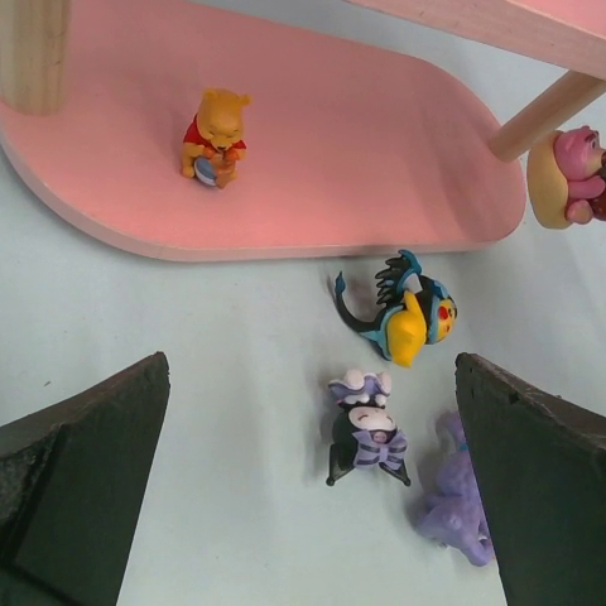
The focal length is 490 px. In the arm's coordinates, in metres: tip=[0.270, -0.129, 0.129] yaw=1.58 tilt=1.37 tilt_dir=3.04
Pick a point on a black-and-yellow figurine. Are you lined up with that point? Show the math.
Black-and-yellow figurine: pixel (415, 318)
Where the gripper would land if lowered straight down: (198, 438)
Gap right in the image ~ 0.118 m
Gap up in the image ~ 0.076 m
Image right, in the arm's axes = (cos(yaw), sin(yaw)) = (cos(1.58), sin(1.58)) = (-0.009, 1.000)
Image up, in the arm's axes = (-sin(yaw), cos(yaw)) = (-1.000, -0.009)
Move = gap right * image right + gap up * image up = 0.118 * (-0.009, 1.000) + 0.076 * (-1.000, -0.009) = (-0.077, 0.117) m
Goal = tip + move = (0.270, -0.129) + (-0.077, 0.117) = (0.193, -0.012) m
Distance to move = sqrt((-0.077)**2 + 0.117**2) = 0.140 m
Lined up (within 0.02 m)? 0.140 >= 0.02, so no
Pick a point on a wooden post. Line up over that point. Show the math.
Wooden post: pixel (28, 28)
Where the gripper would land if lowered straight down: (198, 438)
Gap right in the image ~ -0.107 m
Gap up in the image ~ 0.137 m
Image right, in the arm's axes = (cos(yaw), sin(yaw)) = (cos(1.58), sin(1.58)) = (-0.009, 1.000)
Image up, in the arm's axes = (-sin(yaw), cos(yaw)) = (-1.000, -0.009)
Move = gap right * image right + gap up * image up = -0.107 * (-0.009, 1.000) + 0.137 * (-1.000, -0.009) = (-0.136, -0.108) m
Goal = tip + move = (0.270, -0.129) + (-0.136, -0.108) = (0.134, -0.237) m
Distance to move = sqrt((-0.136)**2 + (-0.108)**2) = 0.174 m
Lined up before the move (within 0.02 m)? 0.174 >= 0.02, so no
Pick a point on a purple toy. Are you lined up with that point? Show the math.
Purple toy: pixel (455, 520)
Where the gripper would land if lowered straight down: (198, 438)
Gap right in the image ~ 0.134 m
Gap up in the image ~ -0.037 m
Image right, in the arm's axes = (cos(yaw), sin(yaw)) = (cos(1.58), sin(1.58)) = (-0.009, 1.000)
Image up, in the arm's axes = (-sin(yaw), cos(yaw)) = (-1.000, -0.009)
Move = gap right * image right + gap up * image up = 0.134 * (-0.009, 1.000) + (-0.037) * (-1.000, -0.009) = (0.036, 0.134) m
Goal = tip + move = (0.270, -0.129) + (0.036, 0.134) = (0.306, 0.005) m
Distance to move = sqrt(0.036**2 + 0.134**2) = 0.139 m
Lined up (within 0.02 m)? 0.139 >= 0.02, so no
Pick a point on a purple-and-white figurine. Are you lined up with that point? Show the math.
Purple-and-white figurine: pixel (368, 438)
Where the gripper would land if lowered straight down: (198, 438)
Gap right in the image ~ 0.081 m
Gap up in the image ~ 0.001 m
Image right, in the arm's axes = (cos(yaw), sin(yaw)) = (cos(1.58), sin(1.58)) = (-0.009, 1.000)
Image up, in the arm's axes = (-sin(yaw), cos(yaw)) = (-1.000, -0.009)
Move = gap right * image right + gap up * image up = 0.081 * (-0.009, 1.000) + 0.001 * (-1.000, -0.009) = (-0.002, 0.081) m
Goal = tip + move = (0.270, -0.129) + (-0.002, 0.081) = (0.268, -0.048) m
Distance to move = sqrt((-0.002)**2 + 0.081**2) = 0.081 m
Lined up (within 0.02 m)? 0.081 >= 0.02, so no
